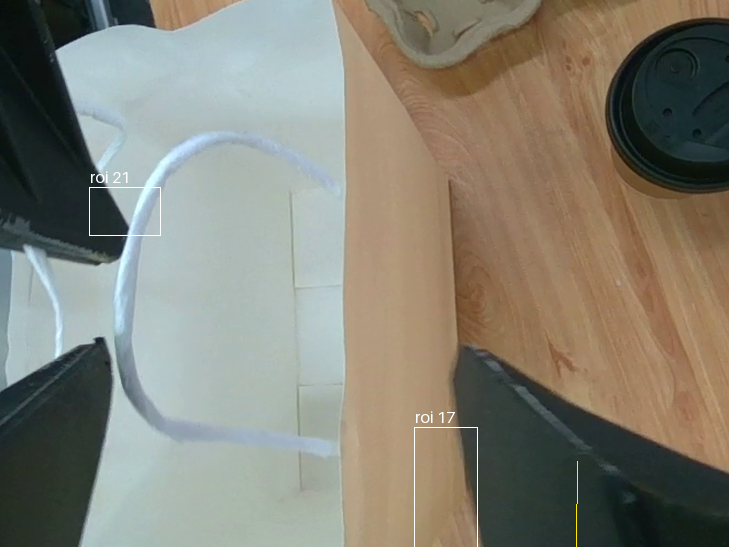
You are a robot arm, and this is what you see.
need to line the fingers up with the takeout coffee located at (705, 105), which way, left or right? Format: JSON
{"answer": "right"}
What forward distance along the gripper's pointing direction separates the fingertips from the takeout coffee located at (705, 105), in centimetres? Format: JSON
{"answer_cm": 20.6}
